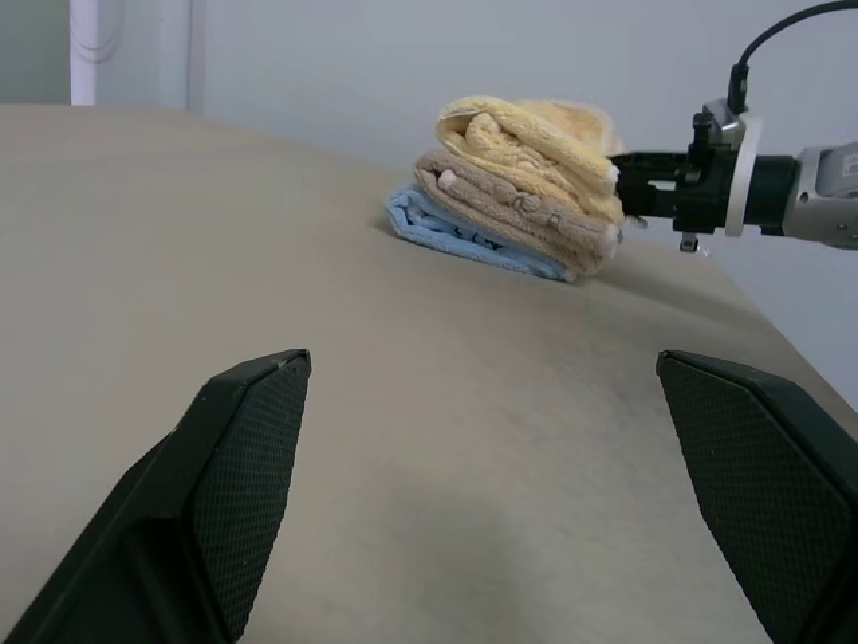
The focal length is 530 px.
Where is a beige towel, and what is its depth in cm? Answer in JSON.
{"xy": [550, 148], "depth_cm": 35.4}
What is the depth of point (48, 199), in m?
0.32
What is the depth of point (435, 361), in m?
0.24
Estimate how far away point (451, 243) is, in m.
0.39
